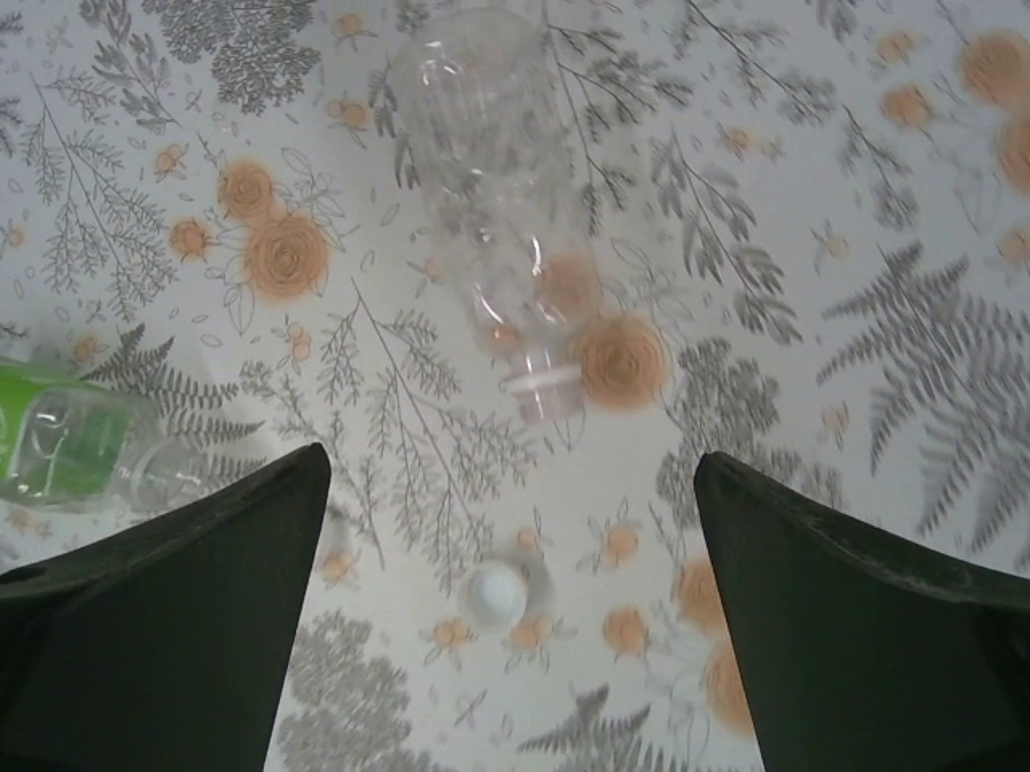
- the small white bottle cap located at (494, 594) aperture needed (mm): 31
